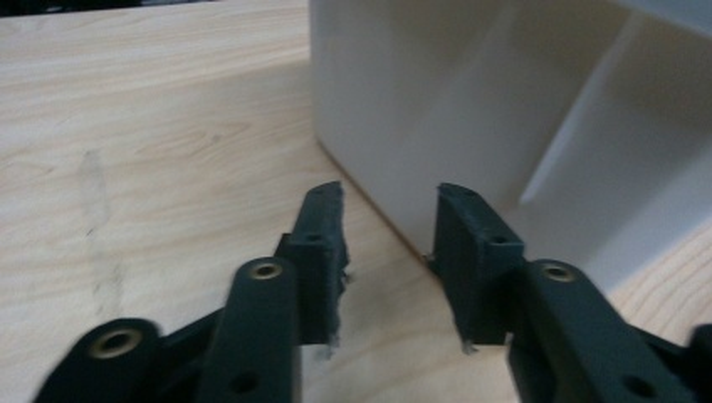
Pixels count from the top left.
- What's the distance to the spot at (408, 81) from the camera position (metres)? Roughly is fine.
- 0.12m
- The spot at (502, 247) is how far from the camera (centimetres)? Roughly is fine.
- 7cm
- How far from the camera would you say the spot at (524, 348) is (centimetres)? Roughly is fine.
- 7cm
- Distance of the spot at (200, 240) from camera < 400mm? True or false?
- true
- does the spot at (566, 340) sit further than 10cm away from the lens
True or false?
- false
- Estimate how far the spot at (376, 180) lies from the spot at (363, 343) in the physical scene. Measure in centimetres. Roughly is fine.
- 7cm
